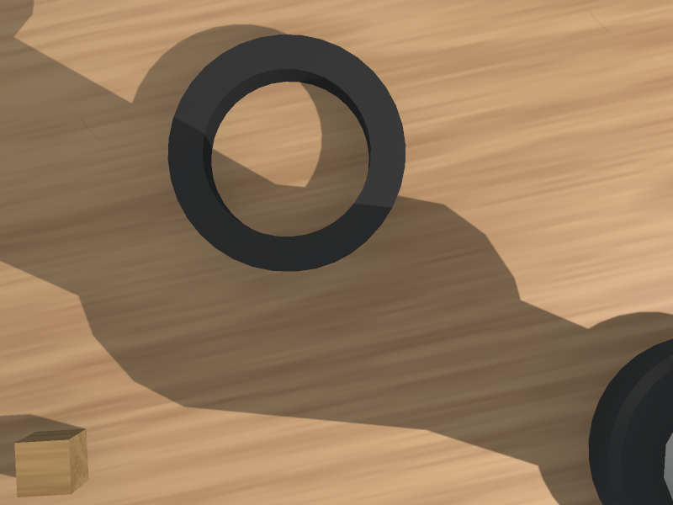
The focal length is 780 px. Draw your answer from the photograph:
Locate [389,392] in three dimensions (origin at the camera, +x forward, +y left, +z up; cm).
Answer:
(37.3, -2.6, -6.7)

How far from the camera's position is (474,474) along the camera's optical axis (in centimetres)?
37.2

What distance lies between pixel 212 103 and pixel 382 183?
0.278 feet

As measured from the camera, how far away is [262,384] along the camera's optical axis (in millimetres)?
373

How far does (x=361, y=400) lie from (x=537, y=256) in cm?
10.9

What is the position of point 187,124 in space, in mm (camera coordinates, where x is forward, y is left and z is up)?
(352, 67, 58)

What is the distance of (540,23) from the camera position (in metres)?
0.377

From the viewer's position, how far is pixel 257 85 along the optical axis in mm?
371

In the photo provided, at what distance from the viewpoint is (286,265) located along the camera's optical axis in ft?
1.150

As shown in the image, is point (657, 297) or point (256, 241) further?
point (657, 297)

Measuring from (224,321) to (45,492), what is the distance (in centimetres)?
11.0

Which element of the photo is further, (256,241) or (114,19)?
(114,19)

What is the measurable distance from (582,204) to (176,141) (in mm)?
194

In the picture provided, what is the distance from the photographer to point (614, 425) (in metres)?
0.341

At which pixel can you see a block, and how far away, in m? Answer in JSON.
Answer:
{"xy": [51, 463], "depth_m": 0.349}

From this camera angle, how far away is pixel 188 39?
1.239 ft

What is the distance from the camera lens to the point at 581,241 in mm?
374
